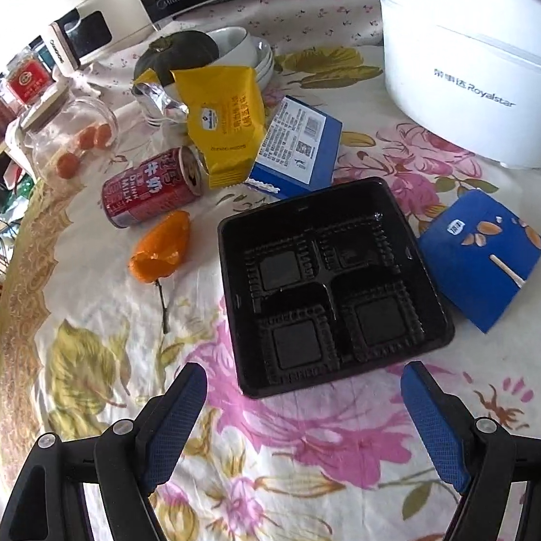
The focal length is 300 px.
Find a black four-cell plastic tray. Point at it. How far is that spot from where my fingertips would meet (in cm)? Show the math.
Where the fingertips would meet: pixel (307, 369), depth ~ 12.9 cm
Black four-cell plastic tray: pixel (332, 286), depth ~ 17.7 cm
Ahead = object depth - fingertip depth = 17.7 - 12.9 = 4.8 cm
Right of the fingertips ~ 1.5 cm
Down from the fingertips ~ -3.7 cm
Distance = sqrt(ahead**2 + right**2 + down**2) = sqrt(4.8**2 + 1.5**2 + (-3.7)**2) = 6.2 cm
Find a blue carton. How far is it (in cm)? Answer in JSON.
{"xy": [482, 257], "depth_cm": 15.9}
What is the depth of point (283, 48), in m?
0.331
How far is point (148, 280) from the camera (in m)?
0.195
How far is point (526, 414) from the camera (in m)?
0.136
